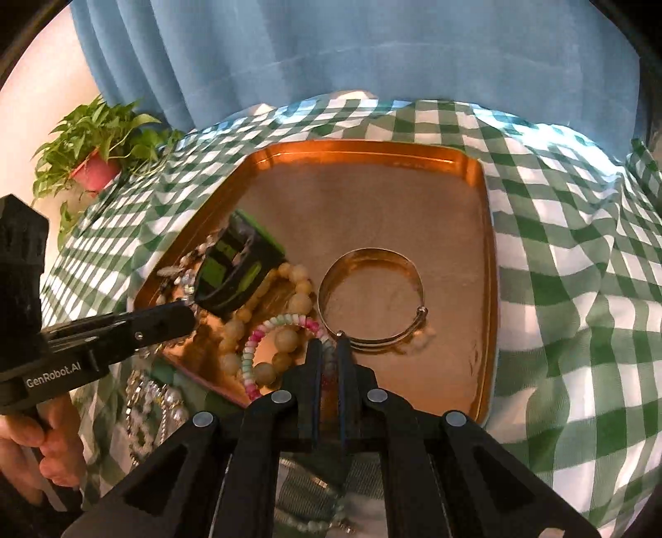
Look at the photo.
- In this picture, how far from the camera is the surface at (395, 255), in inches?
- Approximately 6.4 inches.
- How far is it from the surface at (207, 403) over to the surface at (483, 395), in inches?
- Approximately 5.6 inches.
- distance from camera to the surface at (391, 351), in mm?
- Approximately 126 millimeters.
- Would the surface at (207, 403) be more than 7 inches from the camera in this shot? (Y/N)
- N.
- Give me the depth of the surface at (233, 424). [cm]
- Approximately 6.6 centimeters.
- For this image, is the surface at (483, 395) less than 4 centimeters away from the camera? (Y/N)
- N.
